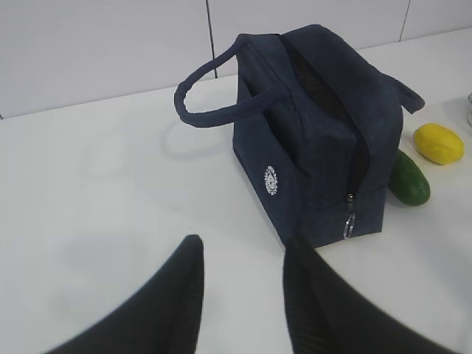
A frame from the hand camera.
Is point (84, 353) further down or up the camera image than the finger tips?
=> down
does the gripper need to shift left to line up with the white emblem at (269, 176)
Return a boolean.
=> false
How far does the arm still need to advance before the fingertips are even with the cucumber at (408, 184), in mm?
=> approximately 330 mm
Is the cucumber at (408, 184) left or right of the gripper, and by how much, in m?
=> right: 0.217 m
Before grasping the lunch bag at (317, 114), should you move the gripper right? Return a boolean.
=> true
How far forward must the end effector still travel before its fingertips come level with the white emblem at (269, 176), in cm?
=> approximately 29.8 cm
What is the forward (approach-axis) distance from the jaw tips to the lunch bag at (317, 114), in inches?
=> approximately 9.3 in
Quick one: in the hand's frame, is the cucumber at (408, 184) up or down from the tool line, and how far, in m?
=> down: 0.116 m
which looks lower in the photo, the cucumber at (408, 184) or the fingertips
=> the fingertips
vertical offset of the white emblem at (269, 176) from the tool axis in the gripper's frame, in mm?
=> down: 92 mm
